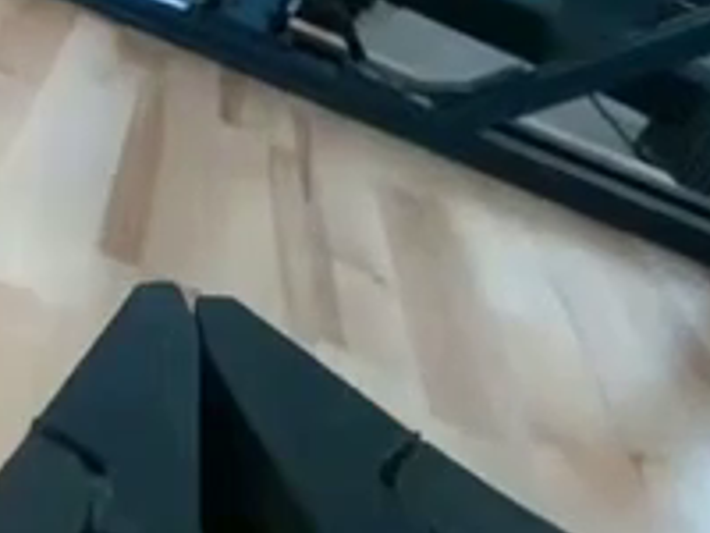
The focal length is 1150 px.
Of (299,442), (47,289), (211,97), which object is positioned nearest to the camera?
(299,442)

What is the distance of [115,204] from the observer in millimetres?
448

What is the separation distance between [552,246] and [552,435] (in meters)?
0.21

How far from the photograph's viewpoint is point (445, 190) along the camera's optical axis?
656mm

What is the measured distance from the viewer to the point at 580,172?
73.3cm

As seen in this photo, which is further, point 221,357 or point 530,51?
point 530,51

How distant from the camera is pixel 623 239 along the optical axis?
725mm

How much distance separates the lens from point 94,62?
574mm

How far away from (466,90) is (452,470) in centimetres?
64.2

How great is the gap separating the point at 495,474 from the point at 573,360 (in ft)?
0.43

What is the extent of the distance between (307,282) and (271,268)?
16mm

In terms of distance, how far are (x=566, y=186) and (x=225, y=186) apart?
278mm

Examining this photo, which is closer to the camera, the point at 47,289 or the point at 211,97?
the point at 47,289

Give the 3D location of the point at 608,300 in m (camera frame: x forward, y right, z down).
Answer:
(0.619, 0.122, 0.015)

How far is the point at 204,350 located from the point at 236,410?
10 mm

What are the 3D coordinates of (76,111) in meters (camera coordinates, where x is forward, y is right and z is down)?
(0.509, -0.126, -0.070)

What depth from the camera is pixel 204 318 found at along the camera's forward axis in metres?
0.10

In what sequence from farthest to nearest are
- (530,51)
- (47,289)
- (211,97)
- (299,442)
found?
(530,51) → (211,97) → (47,289) → (299,442)

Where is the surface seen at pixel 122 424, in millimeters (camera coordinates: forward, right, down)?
(76, -16, 11)

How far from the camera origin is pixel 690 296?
2.252ft

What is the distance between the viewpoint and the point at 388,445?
0.257 feet

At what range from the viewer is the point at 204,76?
2.092 feet

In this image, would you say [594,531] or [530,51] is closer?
[594,531]
